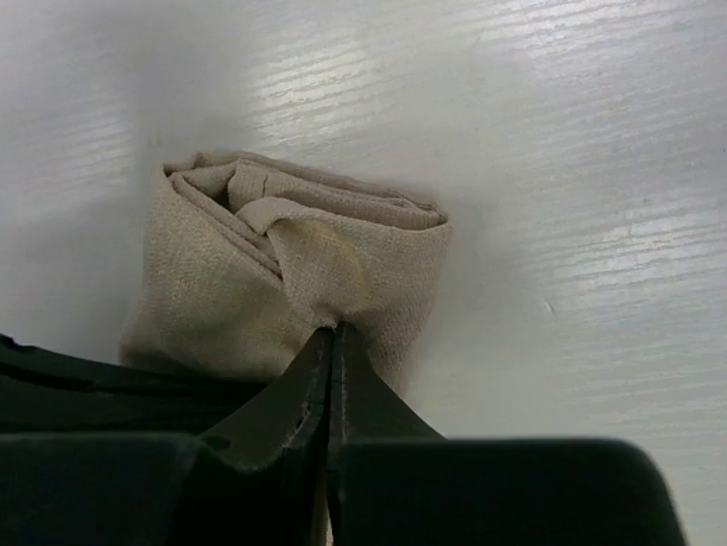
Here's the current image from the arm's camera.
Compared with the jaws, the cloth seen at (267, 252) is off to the left.
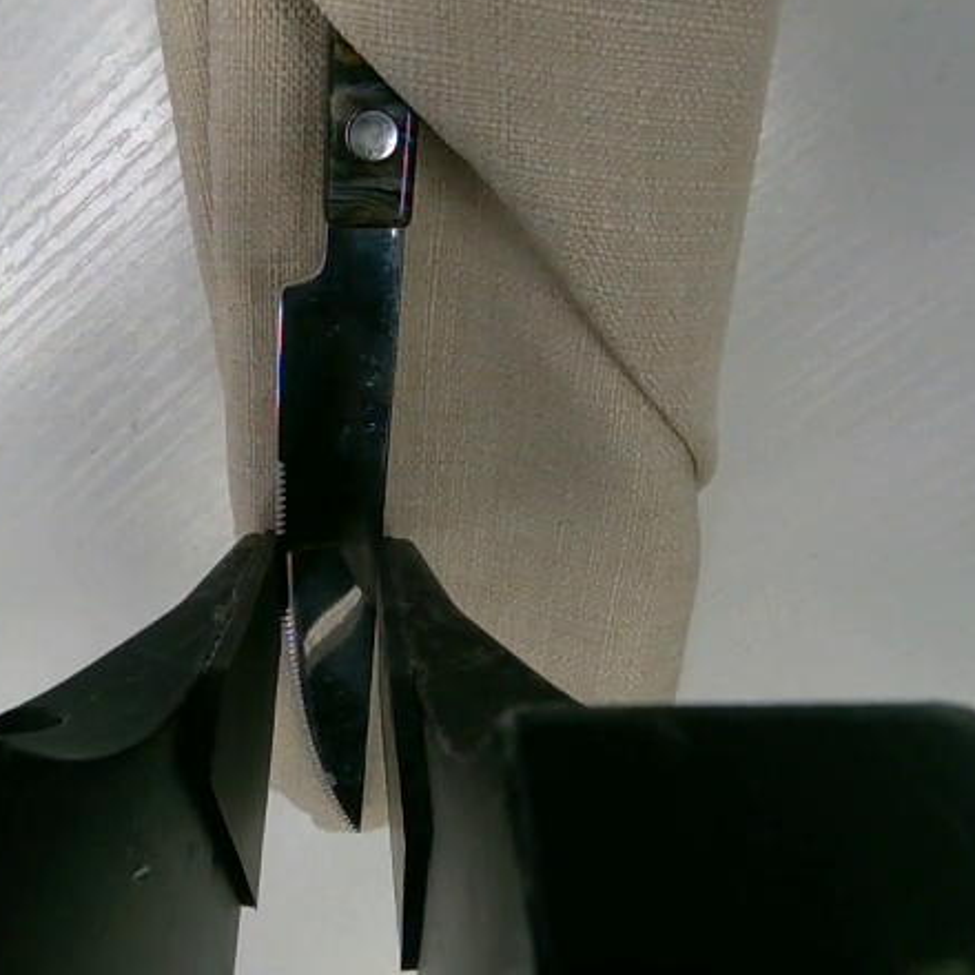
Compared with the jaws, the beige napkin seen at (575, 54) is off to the right.
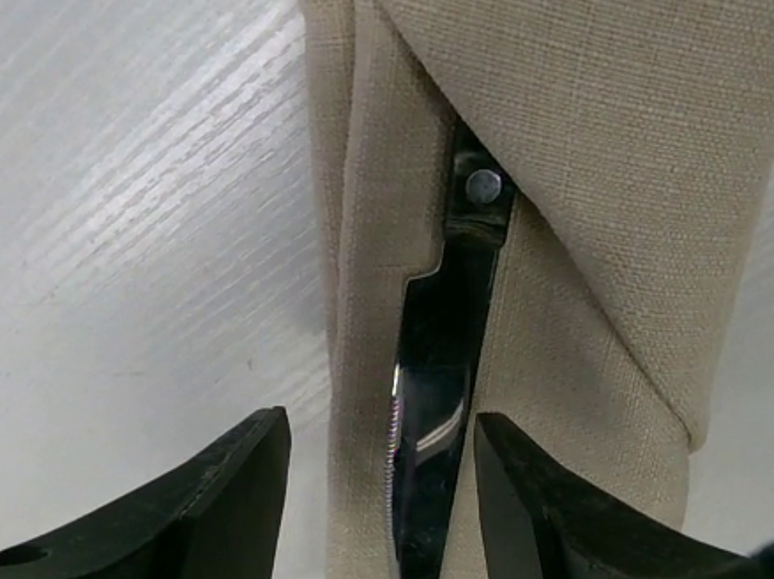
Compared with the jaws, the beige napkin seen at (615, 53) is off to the right.
